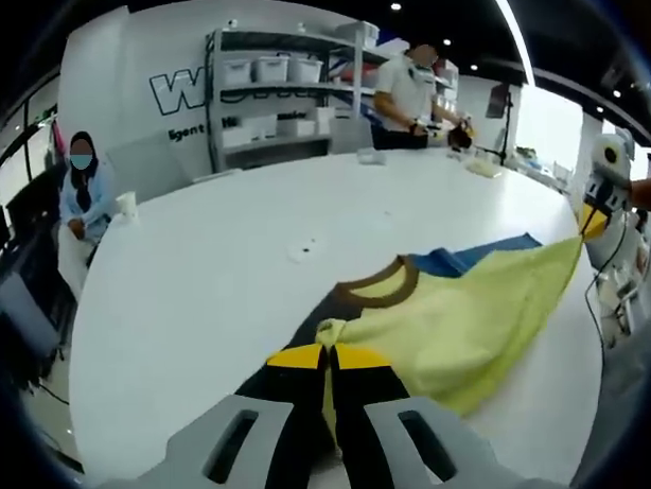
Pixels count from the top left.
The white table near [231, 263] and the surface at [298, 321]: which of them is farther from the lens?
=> the white table near [231, 263]
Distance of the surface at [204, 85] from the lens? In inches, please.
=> 63.7 in
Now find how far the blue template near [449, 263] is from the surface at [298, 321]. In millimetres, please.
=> 256 mm
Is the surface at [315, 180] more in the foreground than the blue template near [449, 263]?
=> no
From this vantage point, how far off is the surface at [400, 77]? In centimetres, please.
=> 114.1 cm
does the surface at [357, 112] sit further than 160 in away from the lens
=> no
